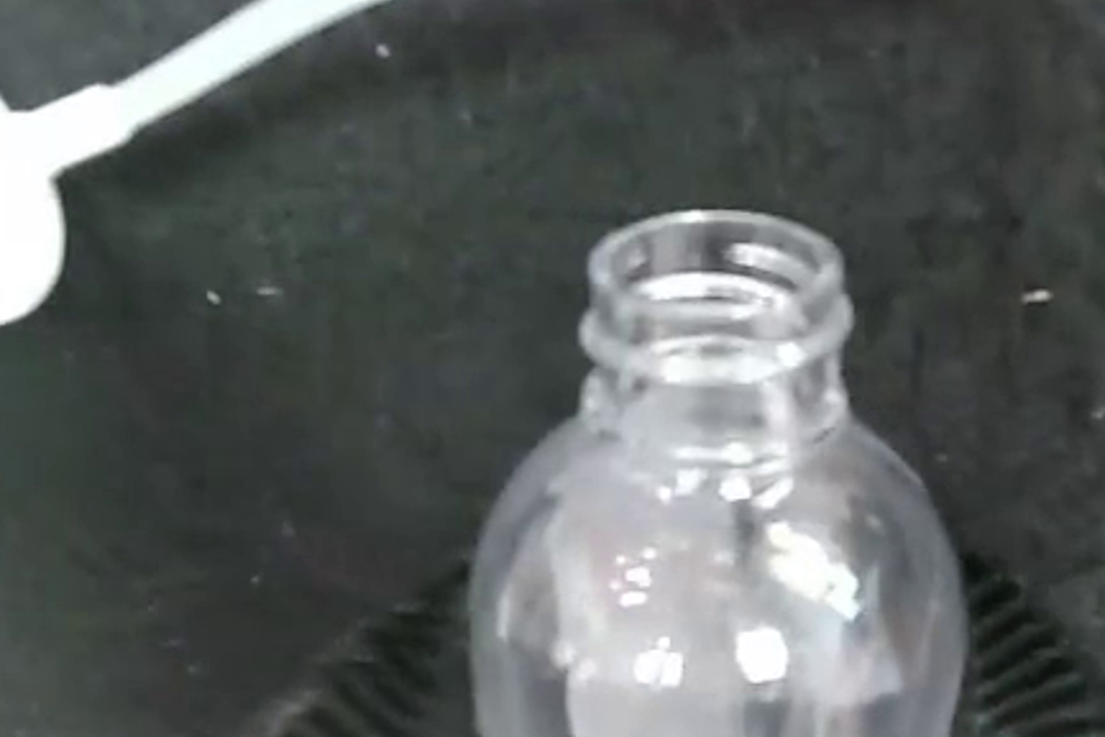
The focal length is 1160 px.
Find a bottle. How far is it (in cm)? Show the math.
Position in the image: (720, 625)
Endpoints: (474, 637), (965, 637)
Size in the image = 965 - 474 = 491 px
True size ~ 4.7 cm
Depth = focal length * true size / size in the image = 1160 * 4.7 / 491 = 11.1 cm
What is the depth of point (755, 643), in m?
0.106
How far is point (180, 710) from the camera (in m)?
0.143
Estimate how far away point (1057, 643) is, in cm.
10.8
